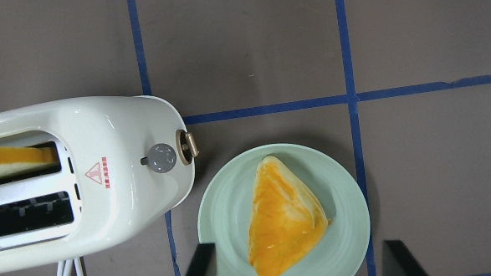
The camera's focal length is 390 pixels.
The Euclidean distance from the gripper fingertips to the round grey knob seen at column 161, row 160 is 7.5 in.
